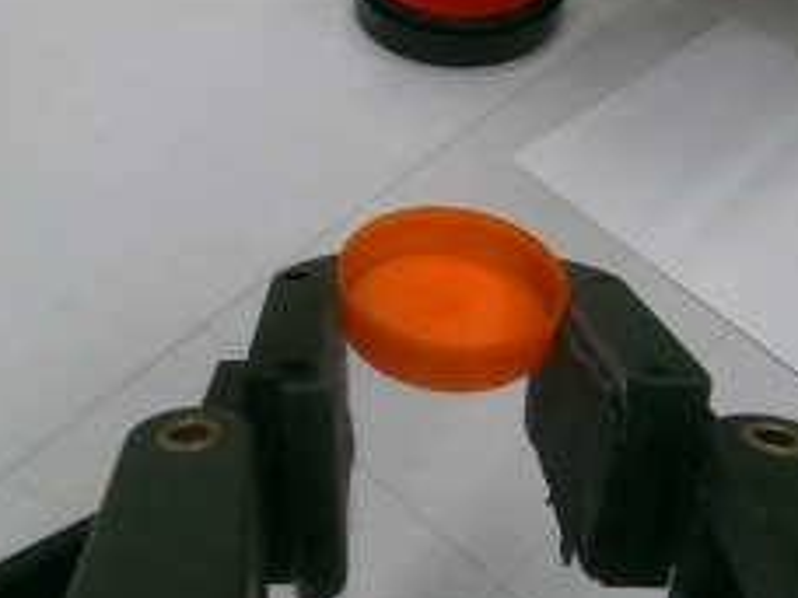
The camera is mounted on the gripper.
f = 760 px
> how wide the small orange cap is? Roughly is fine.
31 millimeters
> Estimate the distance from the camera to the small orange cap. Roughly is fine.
105 millimeters
